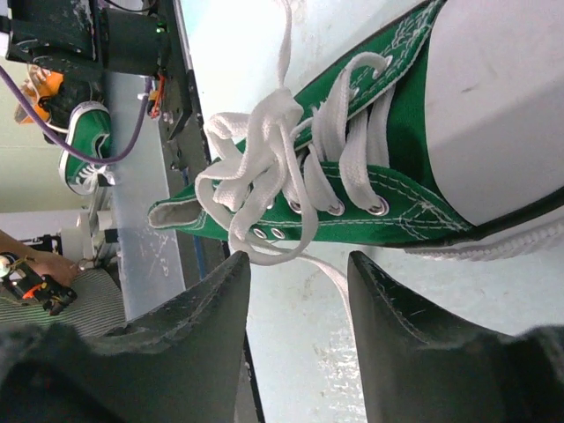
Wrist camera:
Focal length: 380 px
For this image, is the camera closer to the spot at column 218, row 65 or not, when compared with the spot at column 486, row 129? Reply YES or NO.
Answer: NO
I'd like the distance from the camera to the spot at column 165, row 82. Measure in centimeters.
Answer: around 42.7 cm
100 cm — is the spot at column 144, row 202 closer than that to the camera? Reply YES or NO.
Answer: YES
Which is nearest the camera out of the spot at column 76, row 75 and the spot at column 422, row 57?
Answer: the spot at column 422, row 57
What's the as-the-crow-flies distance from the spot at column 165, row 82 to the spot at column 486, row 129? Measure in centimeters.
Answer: around 39.8 cm
